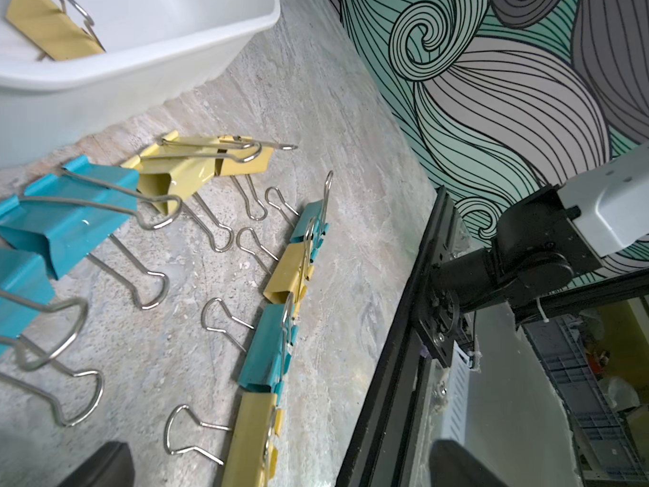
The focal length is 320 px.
### Which way must you shift to be aligned with the teal binder clip at (68, 212): left or right?
Left!

### remaining TCP advance to the teal binder clip at (68, 212) in millimetres?
56 mm or so.

### how much sideways and how much vertical for the gripper to target the yellow binder clip at (249, 471)
Answer in millimetres.
Jog 14 mm to the left and 50 mm down.

### Along the approach direction, how far is the yellow binder clip at (249, 471) past the fingertips in millimetres?
29 mm or so.

